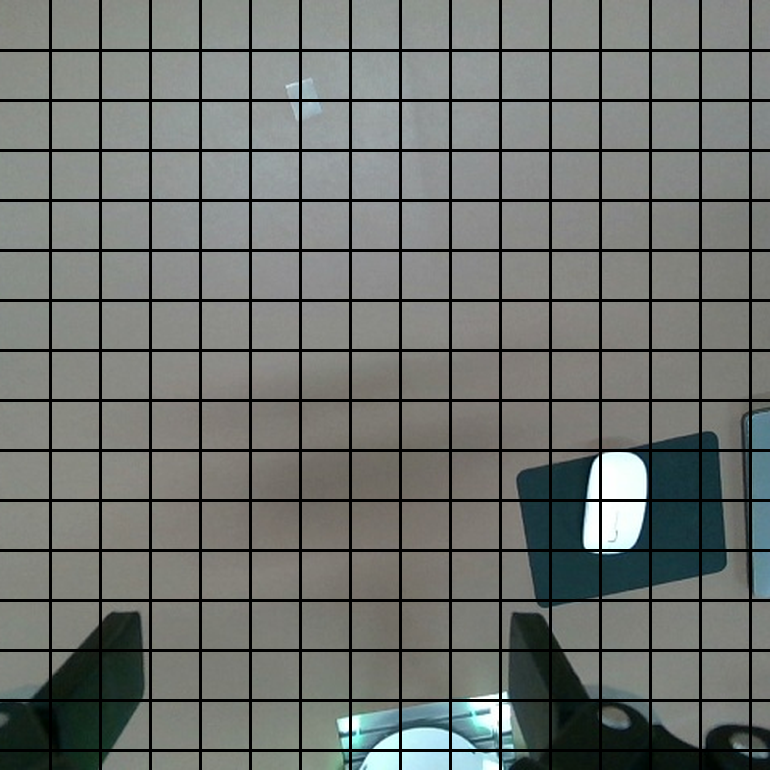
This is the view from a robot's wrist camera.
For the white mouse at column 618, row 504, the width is 59 millimeters.
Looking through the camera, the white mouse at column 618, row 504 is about 618 millimeters away.
